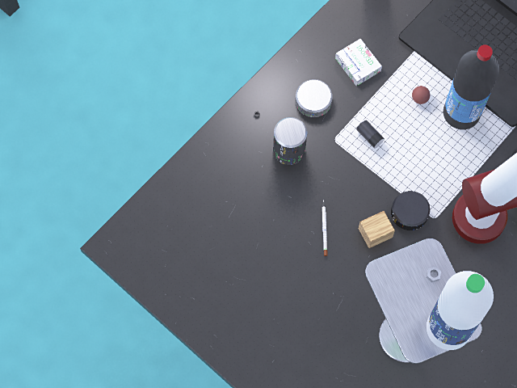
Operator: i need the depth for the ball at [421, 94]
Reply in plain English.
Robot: Looks like 2.90m.
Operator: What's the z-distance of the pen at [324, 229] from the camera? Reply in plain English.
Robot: Approximately 2.81m.
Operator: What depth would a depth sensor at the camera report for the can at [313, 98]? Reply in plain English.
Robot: Around 2.90m.
